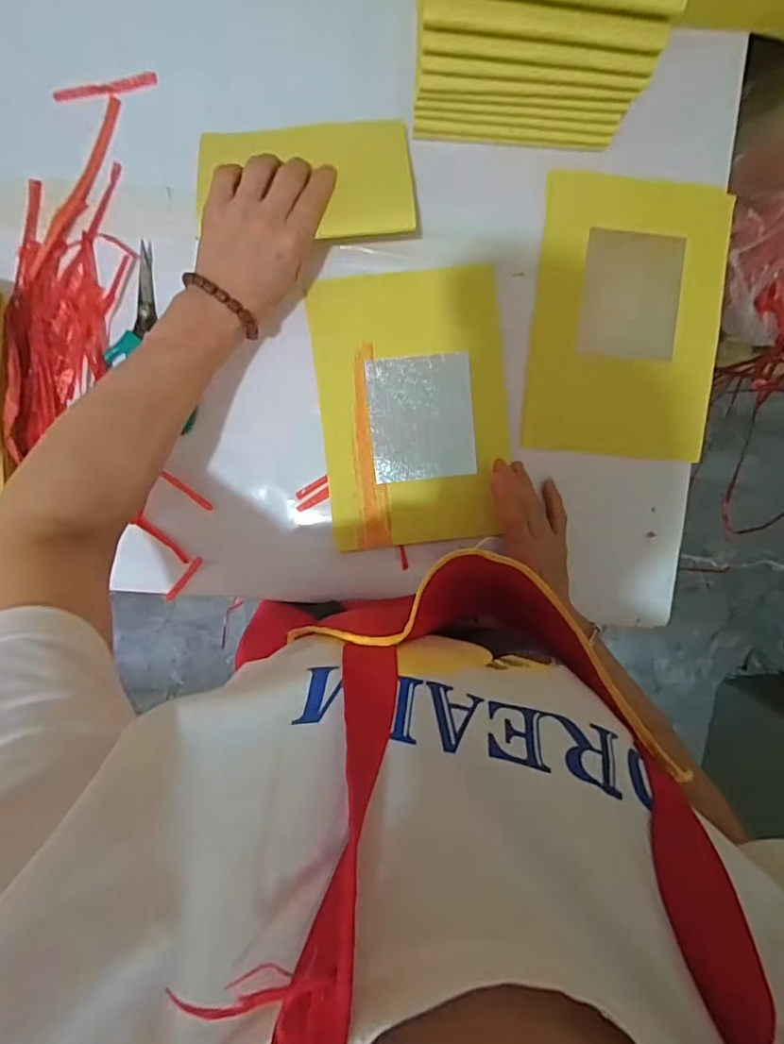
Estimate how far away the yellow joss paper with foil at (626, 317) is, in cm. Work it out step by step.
Endpoints: (642, 180), (609, 455)
Actual size: about 23.6 cm
Size in pixels = sqrt((642 - 609)^2 + (455 - 180)^2) = 277 px
Focal length: about 530 px
Depth = focal length * actual size / size in pixels = 530 * 23.6 / 277 = 45.2 cm
